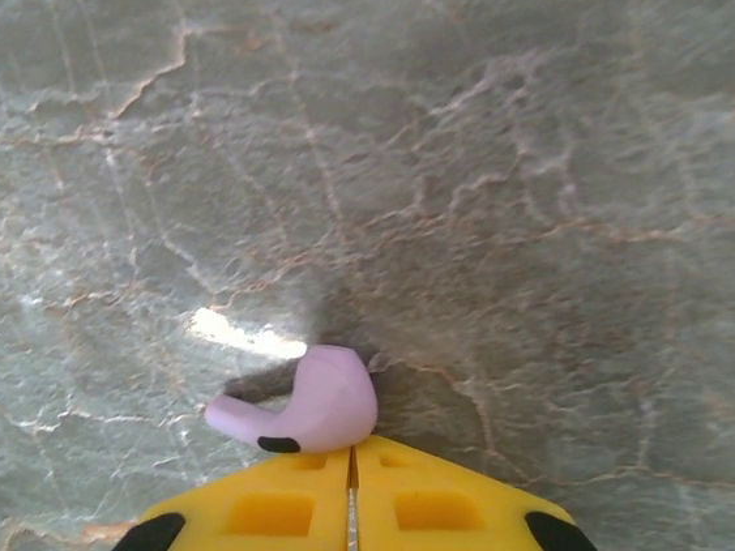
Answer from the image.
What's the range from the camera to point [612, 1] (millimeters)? 62 millimeters
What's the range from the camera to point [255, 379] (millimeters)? 93 millimeters
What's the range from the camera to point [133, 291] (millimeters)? 92 millimeters
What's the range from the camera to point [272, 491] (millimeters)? 70 millimeters
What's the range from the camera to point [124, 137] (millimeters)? 83 millimeters
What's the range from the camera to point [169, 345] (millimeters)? 95 millimeters
